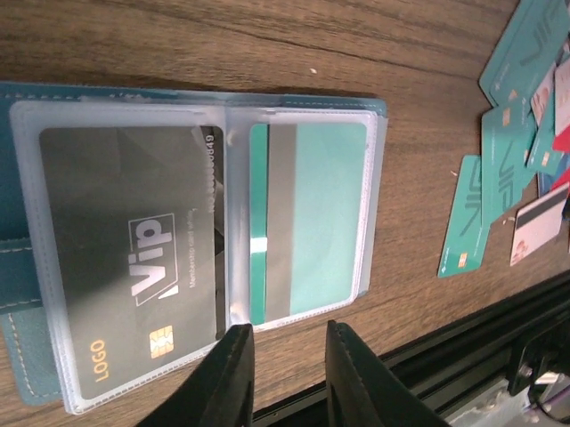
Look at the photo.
Prompt: If the image were spun half a turn in its own plane, would the black VIP card at (x=131, y=189) lie to the left or right of the teal credit card at (x=466, y=237)?
Response: right

Prompt: From the camera's perspective, is 'to the left of the black VIP card at (x=131, y=189)' a wrong description of where the teal credit card at (x=466, y=237) is?
Response: yes

